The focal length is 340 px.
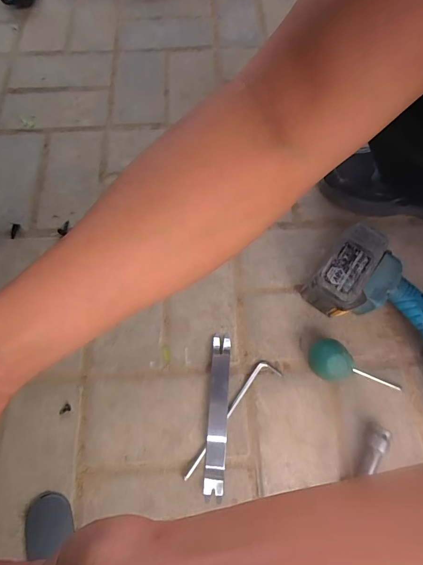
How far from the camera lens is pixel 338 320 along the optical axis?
1.497ft

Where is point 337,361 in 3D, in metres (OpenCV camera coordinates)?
(0.142, 0.088, 0.397)

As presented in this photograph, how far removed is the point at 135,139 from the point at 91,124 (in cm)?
8.9

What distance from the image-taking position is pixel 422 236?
1.641ft

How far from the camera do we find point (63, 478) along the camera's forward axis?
0.399m

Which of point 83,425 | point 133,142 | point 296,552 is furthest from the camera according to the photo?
point 133,142

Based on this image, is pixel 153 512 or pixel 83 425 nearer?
pixel 153 512

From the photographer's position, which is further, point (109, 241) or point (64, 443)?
point (64, 443)

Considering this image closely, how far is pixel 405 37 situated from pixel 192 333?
367 mm

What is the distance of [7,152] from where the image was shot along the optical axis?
53.3 cm

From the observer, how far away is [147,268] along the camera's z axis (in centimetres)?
20.4

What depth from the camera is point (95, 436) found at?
0.413 metres

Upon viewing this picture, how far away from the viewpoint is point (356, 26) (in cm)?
14.7

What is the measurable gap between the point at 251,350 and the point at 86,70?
0.582 m

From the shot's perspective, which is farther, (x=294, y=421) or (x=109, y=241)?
(x=294, y=421)

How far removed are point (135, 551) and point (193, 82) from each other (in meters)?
0.666

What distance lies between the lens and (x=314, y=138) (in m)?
0.190

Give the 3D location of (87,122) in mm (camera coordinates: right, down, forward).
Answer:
(-216, -279, 557)

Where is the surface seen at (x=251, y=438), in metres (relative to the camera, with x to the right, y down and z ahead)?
(0.046, 0.178, 0.414)

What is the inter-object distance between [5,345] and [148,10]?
2.440 ft

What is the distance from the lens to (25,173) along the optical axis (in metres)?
0.519

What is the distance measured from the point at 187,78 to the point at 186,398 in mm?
561

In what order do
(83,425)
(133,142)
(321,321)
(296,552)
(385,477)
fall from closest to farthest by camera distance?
1. (296,552)
2. (385,477)
3. (83,425)
4. (321,321)
5. (133,142)
